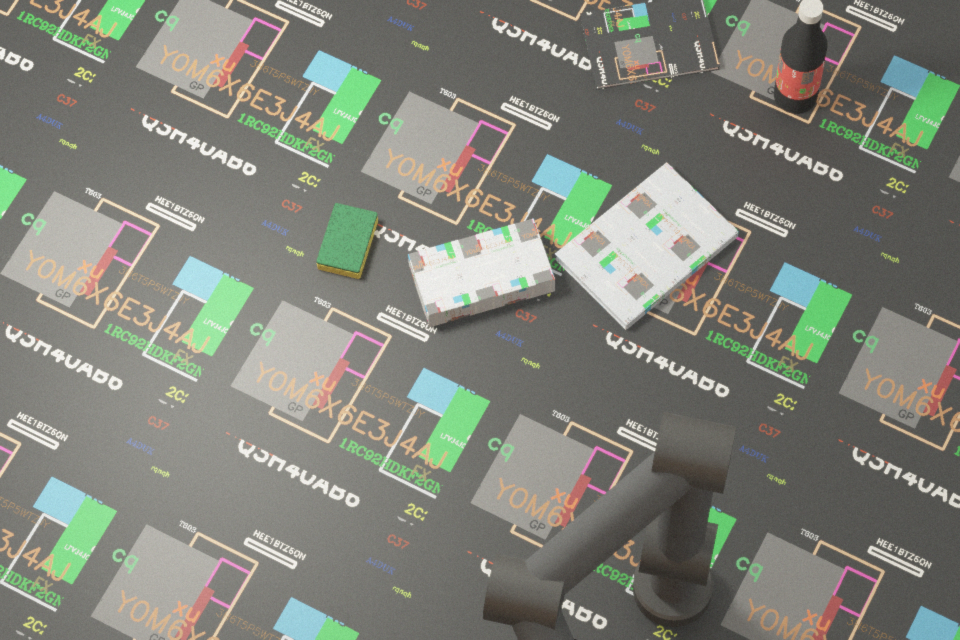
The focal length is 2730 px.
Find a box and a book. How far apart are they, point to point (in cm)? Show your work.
Box: at (481, 272), depth ≈ 357.5 cm
Book: at (646, 245), depth ≈ 361.2 cm
Offset in the image plane ≈ 22.1 cm
Depth offset = 361.2 − 357.5 = 3.7 cm
Straight-line distance = √(offset in the image plane² + depth offset²) = √(22.1² + 3.7²) = 22.4 cm
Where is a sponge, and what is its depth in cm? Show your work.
Pixel: (347, 240)
Edge pixels: (325, 234), (369, 247)
Apparent size = √((369 − 325)² + (247 − 234)²) = 46 px
Actual size ≈ 6.2 cm
Distance from the camera = focal length × actual size / apparent size = 2730 × 6.2 / 46 = 368.0 cm
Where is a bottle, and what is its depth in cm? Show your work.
Pixel: (801, 61)
Edge pixels: (780, 52), (824, 60)
Apparent size = √((824 − 780)² + (60 − 52)²) = 45 px
Actual size ≈ 5.9 cm
Distance from the camera = focal length × actual size / apparent size = 2730 × 5.9 / 45 = 357.9 cm
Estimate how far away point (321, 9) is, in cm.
378.8
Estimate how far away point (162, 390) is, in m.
3.556
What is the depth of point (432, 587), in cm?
343.9
